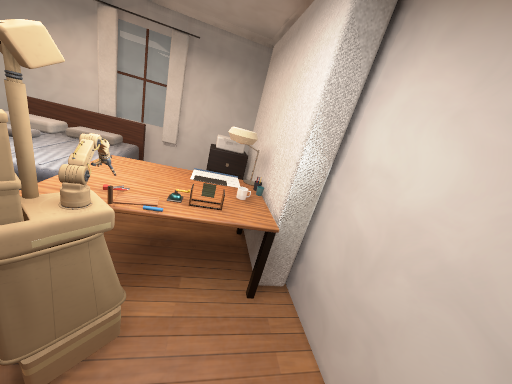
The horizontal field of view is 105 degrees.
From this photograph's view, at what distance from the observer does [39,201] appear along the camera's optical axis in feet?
2.90

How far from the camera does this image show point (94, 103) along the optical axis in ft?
10.64

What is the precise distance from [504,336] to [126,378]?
5.514ft

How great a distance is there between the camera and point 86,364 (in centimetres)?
109.7

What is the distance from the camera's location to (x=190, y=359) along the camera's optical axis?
1242mm

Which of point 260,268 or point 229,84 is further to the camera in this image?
point 229,84

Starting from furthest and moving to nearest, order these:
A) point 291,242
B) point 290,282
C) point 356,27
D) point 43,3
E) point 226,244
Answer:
point 43,3, point 226,244, point 290,282, point 291,242, point 356,27

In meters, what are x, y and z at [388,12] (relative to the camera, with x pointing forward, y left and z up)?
(1.227, -0.830, 1.125)

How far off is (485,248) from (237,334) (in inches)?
58.78

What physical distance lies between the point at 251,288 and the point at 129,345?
0.91 meters

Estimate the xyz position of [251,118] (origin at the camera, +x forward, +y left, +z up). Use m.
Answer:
(3.776, 0.087, 1.417)

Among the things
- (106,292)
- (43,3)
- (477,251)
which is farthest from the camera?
(43,3)

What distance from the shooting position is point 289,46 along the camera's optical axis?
2.18m

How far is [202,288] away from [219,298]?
18.0 centimetres

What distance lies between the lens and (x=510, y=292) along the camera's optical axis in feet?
2.06

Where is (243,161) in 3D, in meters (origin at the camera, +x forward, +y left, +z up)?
(3.086, 0.197, 0.481)

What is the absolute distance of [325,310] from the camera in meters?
1.42

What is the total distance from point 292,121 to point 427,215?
119.3 centimetres

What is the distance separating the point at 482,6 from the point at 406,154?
64.5 centimetres

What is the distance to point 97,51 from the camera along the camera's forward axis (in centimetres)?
300.4

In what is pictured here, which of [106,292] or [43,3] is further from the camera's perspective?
[43,3]

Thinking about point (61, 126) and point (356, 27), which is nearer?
point (356, 27)

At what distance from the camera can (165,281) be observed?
1.72 m
